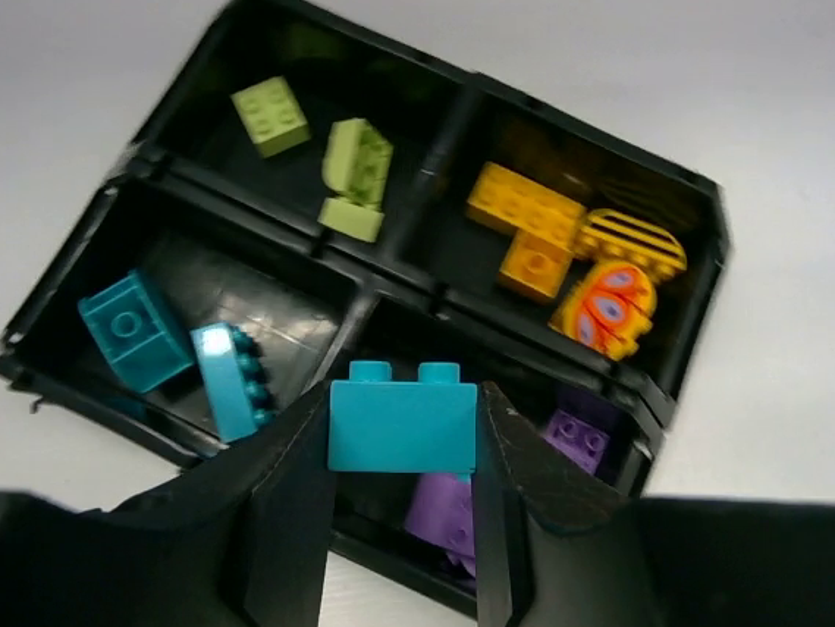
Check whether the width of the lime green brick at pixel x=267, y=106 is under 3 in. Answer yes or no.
yes

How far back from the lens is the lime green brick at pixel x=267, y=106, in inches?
13.9

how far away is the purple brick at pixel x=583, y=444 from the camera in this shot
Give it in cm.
31.5

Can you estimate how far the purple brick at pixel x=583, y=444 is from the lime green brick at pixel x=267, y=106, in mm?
276

